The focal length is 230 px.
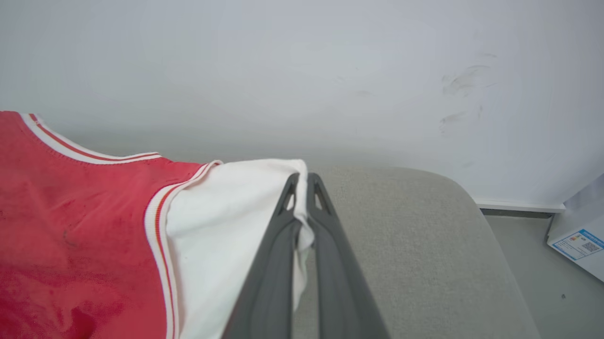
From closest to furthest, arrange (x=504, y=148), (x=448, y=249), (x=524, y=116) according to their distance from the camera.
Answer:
1. (x=448, y=249)
2. (x=524, y=116)
3. (x=504, y=148)

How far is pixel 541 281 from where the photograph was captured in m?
0.619

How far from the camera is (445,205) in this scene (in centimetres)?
37.7

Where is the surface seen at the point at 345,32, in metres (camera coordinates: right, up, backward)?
(0.078, 0.239, -0.406)

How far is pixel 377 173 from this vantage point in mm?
426

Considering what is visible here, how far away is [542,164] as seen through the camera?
58.5 cm

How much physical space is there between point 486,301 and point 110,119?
2.780 feet

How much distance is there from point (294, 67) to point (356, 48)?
0.122 metres

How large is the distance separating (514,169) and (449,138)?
24.1cm

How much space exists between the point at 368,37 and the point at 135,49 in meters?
0.457

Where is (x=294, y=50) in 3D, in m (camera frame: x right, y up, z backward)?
(-0.013, 0.220, -0.434)

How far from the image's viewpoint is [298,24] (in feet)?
1.321

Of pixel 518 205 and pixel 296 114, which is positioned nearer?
pixel 296 114

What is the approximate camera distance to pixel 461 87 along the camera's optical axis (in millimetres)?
456

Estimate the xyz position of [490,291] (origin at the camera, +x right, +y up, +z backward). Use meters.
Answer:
(0.244, -0.162, -0.286)

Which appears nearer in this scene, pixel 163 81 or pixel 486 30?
pixel 486 30

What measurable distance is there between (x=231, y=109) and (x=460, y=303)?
53.9cm

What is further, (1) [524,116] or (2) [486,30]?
(1) [524,116]

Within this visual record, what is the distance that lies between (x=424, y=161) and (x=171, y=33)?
647 millimetres

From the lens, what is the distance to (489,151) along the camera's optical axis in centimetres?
56.9

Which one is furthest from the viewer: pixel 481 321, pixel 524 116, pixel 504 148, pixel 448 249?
pixel 504 148

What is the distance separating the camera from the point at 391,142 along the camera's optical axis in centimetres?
57.2

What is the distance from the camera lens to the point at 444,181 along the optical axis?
1.401 feet
